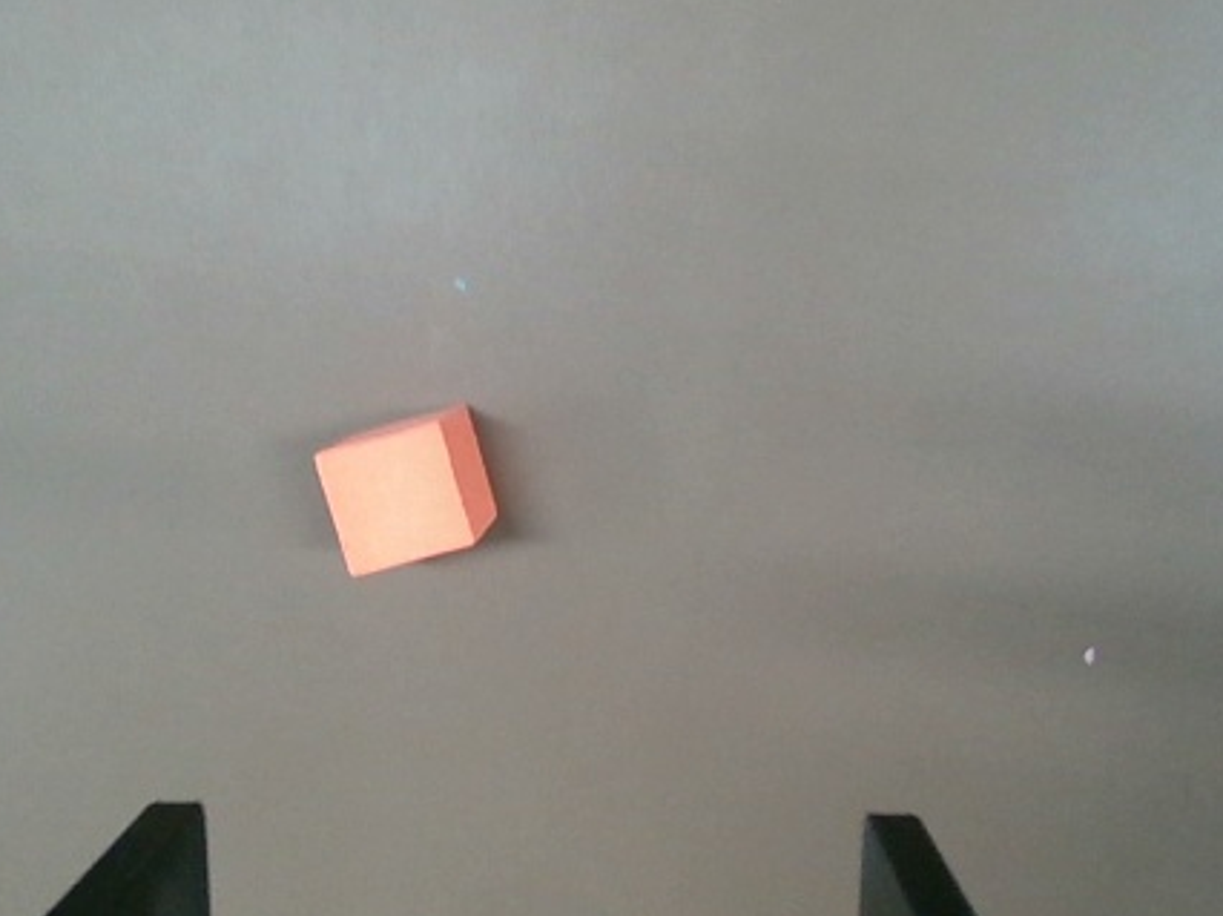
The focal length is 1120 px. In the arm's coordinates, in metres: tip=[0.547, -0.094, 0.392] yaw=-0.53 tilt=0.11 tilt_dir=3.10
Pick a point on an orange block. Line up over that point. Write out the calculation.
Orange block: pixel (409, 492)
Going straight down, the gripper lands at: (664, 461)
Gap right in the picture ≈ -0.114 m
Gap up in the picture ≈ -0.005 m
Picture right, in the arm's axes = (cos(yaw), sin(yaw)) = (cos(-0.53), sin(-0.53)) = (0.863, -0.506)
Picture up, in the arm's axes = (-sin(yaw), cos(yaw)) = (0.506, 0.863)
Move = gap right · picture right + gap up · picture up = -0.114 · (0.863, -0.506) + (-0.005) · (0.506, 0.863) = (-0.101, 0.053) m
Goal = tip + move = (0.547, -0.094) + (-0.101, 0.053) = (0.446, -0.041) m
Length of the move = √((-0.101)² + 0.053²) = 0.114 m
Lined up before moving (within 0.02 m)? 0.114 ≥ 0.02, so no
